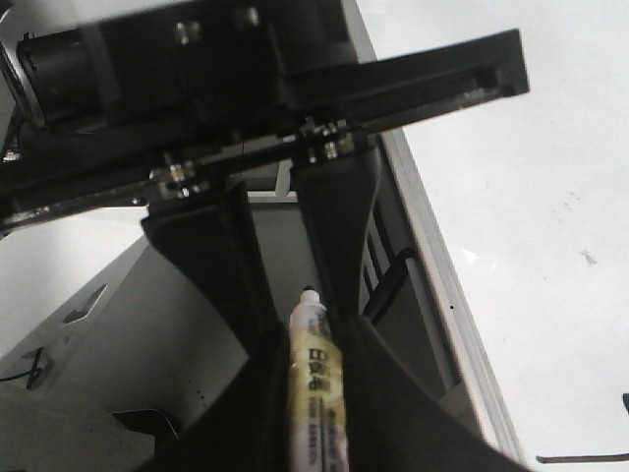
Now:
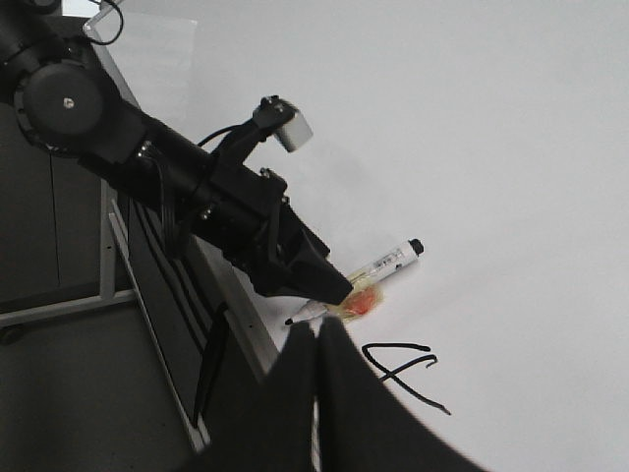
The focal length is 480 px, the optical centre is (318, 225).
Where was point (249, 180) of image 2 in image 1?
moved
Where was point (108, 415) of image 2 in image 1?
hidden
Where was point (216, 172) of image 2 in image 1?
moved
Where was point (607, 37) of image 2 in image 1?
out of view
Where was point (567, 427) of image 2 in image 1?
out of view
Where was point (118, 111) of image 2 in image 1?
moved
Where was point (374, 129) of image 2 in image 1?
out of view
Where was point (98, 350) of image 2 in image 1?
[262, 241]
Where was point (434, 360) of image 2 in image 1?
out of view
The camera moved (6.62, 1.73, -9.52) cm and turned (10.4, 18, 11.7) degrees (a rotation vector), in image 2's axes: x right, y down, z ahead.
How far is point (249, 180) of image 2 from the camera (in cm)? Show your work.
Match in image 1: it moved, so can't triangulate
Estimated depth ≈ 32.2 cm
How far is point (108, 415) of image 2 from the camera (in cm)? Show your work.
Match in image 1: hidden, so can't triangulate
Estimated depth ≈ 124.0 cm
